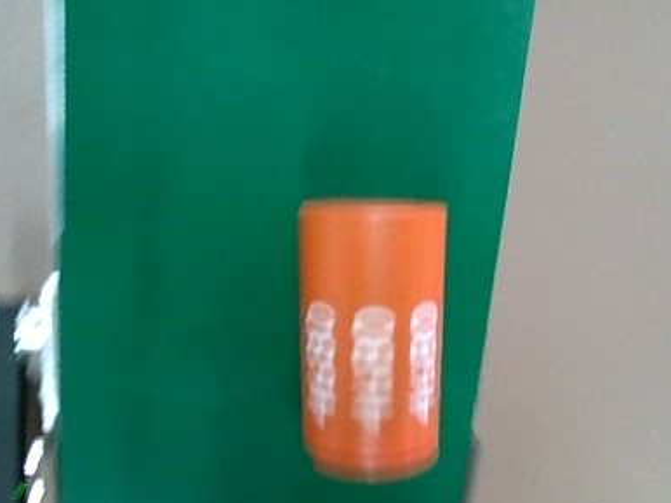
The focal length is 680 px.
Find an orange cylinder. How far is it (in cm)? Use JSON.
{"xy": [371, 251], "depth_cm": 19.3}
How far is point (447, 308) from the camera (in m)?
0.241
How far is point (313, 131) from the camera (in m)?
0.214
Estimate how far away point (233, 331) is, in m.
0.225
